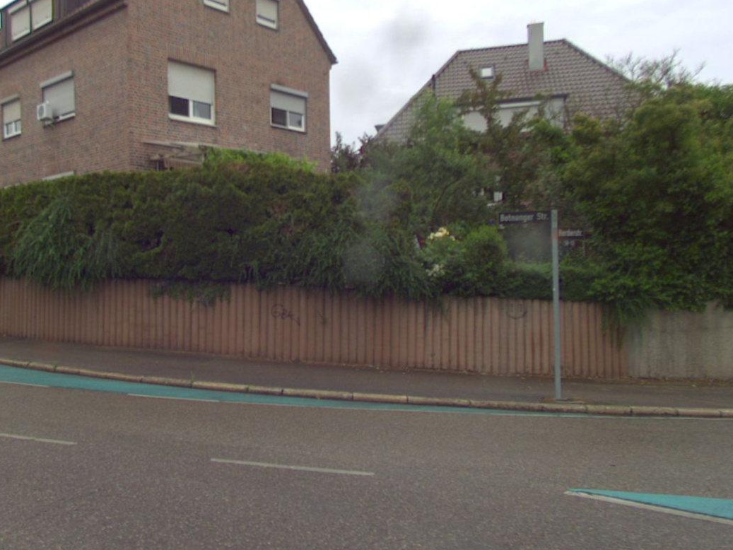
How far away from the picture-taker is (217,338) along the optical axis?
1523cm

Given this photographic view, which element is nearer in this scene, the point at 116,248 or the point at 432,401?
the point at 432,401

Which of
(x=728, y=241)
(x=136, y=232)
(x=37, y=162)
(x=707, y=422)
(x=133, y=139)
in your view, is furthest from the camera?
(x=37, y=162)

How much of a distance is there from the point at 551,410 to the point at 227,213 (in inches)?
287

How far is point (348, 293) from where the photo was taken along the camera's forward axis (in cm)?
1511

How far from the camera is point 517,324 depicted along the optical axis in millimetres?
15555

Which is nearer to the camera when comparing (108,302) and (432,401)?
(432,401)

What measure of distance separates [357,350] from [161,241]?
481 cm

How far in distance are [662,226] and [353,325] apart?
263 inches

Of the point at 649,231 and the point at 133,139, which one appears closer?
the point at 649,231

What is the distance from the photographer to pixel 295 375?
1324 cm

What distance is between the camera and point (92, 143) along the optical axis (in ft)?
61.7

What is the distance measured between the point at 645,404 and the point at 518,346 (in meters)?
3.86

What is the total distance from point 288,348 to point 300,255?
2.01 metres

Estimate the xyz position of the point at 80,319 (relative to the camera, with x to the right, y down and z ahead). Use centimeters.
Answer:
(-681, 103, 1595)

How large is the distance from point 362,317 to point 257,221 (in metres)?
2.96

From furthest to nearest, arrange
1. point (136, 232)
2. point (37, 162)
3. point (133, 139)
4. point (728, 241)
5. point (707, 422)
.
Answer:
point (37, 162) → point (133, 139) → point (728, 241) → point (136, 232) → point (707, 422)

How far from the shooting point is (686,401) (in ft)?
40.9

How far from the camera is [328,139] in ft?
81.5

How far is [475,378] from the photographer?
14.6 m

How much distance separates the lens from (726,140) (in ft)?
52.5

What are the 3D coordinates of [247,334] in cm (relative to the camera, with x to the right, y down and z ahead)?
(-261, 125, 1518)

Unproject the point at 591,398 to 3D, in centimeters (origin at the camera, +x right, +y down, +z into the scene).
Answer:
(358, 196, 1240)
